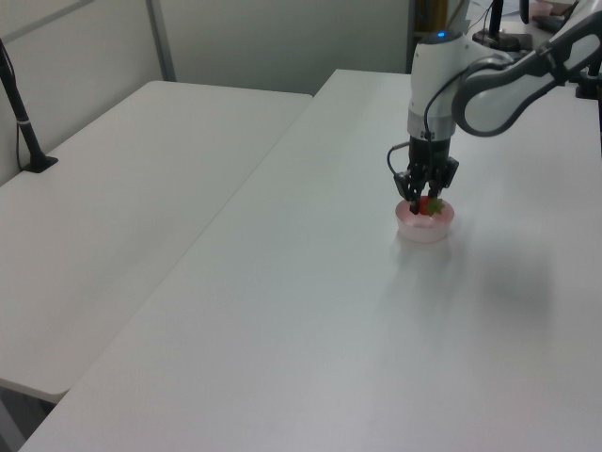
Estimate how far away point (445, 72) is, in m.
0.944
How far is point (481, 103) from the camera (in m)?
0.867
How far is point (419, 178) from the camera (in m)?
1.096
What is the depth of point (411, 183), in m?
1.123
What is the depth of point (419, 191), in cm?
111.3
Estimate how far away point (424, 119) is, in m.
1.000
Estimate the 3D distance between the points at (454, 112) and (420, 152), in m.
0.143
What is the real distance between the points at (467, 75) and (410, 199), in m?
0.275
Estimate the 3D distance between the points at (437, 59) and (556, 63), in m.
0.185
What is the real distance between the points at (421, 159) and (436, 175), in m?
0.064
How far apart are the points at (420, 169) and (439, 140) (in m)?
0.069
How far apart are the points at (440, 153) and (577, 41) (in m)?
0.303
